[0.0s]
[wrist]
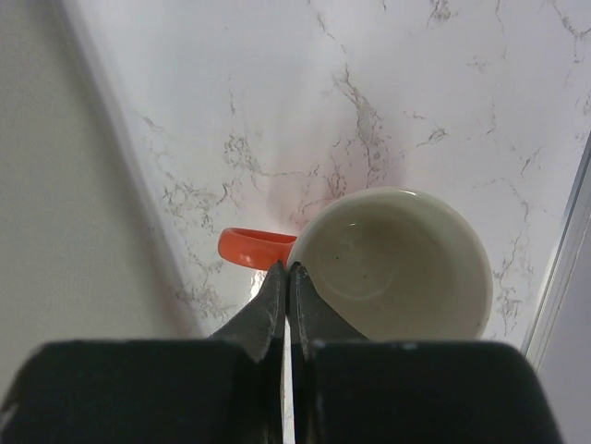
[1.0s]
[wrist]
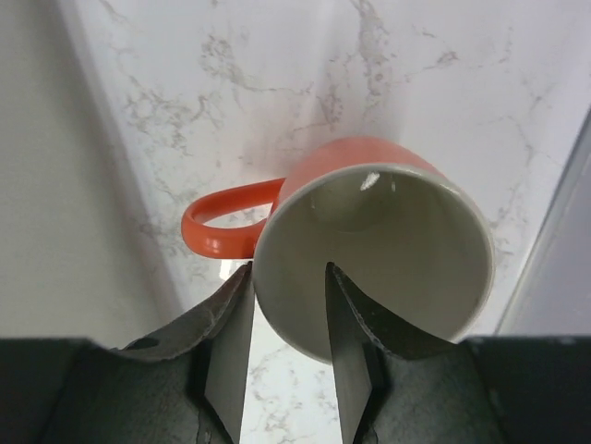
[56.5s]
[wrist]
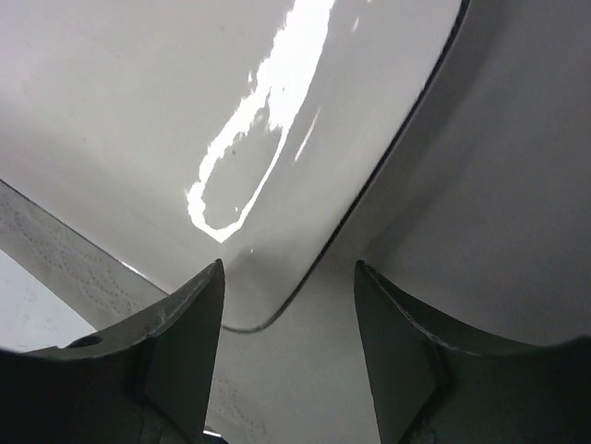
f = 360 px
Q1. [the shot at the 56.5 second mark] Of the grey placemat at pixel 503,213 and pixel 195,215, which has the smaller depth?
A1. The grey placemat at pixel 503,213 is closer.

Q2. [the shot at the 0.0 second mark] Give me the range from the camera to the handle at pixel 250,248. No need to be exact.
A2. About 0.18 metres.

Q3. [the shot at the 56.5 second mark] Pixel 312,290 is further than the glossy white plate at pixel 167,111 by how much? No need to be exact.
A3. It's 0.02 metres farther away.

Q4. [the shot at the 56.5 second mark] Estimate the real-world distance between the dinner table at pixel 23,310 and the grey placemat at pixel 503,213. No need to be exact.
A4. Around 0.31 metres.

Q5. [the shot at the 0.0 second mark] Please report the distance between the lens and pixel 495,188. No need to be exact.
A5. That's 0.25 metres.

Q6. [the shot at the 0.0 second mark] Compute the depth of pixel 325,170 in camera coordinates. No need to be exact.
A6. Roughly 0.23 metres.

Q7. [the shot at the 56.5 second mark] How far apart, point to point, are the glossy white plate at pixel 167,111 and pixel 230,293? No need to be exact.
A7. The distance is about 0.09 metres.

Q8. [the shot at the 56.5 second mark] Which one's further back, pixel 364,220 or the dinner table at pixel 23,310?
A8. The dinner table at pixel 23,310 is deeper.

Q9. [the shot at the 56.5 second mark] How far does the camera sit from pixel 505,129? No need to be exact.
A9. Its depth is about 0.12 metres.

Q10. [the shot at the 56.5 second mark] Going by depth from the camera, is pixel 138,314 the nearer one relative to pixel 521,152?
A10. Yes

